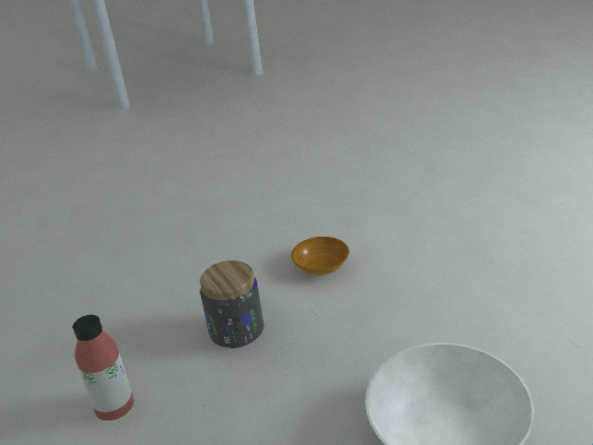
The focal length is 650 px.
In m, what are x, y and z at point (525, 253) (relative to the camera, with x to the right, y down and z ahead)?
(0.357, 0.048, 1.002)

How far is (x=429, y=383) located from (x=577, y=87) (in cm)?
105.3

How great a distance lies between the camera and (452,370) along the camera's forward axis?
78.1 cm

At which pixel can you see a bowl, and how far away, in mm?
(450, 408), 759 mm

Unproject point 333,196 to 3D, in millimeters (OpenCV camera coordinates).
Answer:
(70, -48, 1209)

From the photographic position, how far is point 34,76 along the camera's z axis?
1991 millimetres

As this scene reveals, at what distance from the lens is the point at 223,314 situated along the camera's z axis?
2.800 feet

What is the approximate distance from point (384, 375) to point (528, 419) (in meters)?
0.166

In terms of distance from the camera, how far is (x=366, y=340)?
0.877 meters

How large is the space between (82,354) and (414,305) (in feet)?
1.462

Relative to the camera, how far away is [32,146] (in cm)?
154.2

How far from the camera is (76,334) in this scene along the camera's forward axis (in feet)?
2.455

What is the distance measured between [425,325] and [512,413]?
0.641 feet

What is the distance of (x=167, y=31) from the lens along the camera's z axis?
90.53 inches

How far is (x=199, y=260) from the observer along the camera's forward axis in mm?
1077
